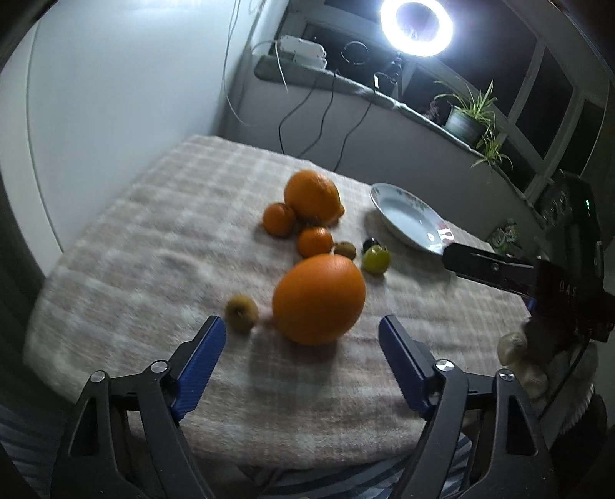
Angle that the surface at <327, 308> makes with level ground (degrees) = 45
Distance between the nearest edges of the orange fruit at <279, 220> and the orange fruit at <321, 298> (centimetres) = 8.6
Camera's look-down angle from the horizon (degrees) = 40
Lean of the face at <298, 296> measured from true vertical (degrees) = 43
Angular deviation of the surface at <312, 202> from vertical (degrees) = 18
